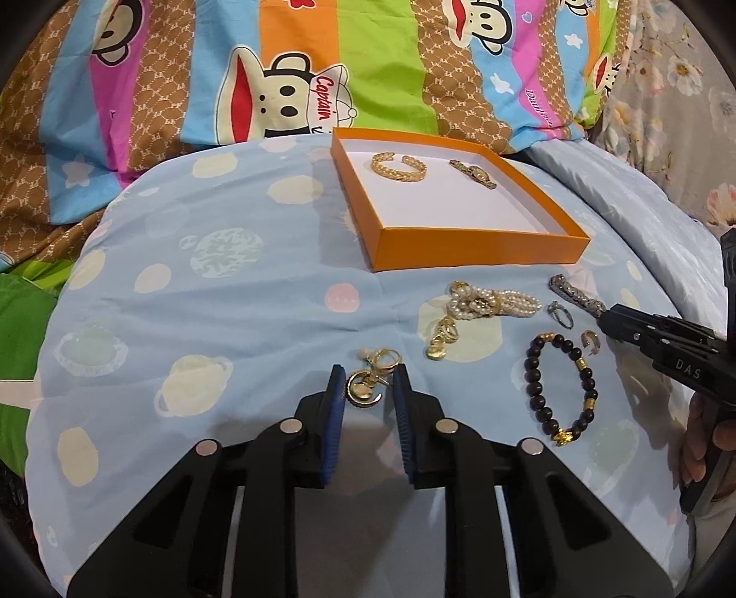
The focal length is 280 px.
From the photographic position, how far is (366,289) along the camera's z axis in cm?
16.3

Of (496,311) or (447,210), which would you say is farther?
(447,210)

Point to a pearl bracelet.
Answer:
(492,304)

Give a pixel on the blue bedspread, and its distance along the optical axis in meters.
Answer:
(230, 295), 0.149 meters

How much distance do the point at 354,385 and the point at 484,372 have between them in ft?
0.225

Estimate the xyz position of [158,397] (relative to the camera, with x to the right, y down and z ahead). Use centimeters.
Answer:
(-10.1, 4.8, 10.4)

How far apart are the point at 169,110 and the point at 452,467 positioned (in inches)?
20.01

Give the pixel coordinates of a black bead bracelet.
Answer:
[564,387]

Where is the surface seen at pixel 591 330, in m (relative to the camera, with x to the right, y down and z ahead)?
(0.170, 0.024, 0.164)

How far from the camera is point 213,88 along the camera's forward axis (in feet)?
0.931

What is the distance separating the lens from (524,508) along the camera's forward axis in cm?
4.6

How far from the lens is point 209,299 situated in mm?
144

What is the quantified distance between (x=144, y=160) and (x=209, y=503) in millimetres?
475

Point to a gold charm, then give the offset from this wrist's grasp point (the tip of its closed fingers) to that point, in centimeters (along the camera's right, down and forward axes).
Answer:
[442,341], offset (4.0, -1.2, 1.6)

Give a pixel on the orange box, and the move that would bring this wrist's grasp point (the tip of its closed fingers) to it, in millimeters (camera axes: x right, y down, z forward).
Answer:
[479,251], offset (74, -66, 45)

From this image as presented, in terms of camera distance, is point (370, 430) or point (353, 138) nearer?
point (370, 430)

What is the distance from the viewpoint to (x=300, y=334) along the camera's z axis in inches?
5.49

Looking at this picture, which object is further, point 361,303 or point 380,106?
point 380,106

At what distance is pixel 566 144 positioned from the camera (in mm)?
464

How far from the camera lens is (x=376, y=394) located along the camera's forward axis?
12.4 cm

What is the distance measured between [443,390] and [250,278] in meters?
0.124

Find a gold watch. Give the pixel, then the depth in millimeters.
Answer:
(473, 173), 297 millimeters

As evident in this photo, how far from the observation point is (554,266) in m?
0.206
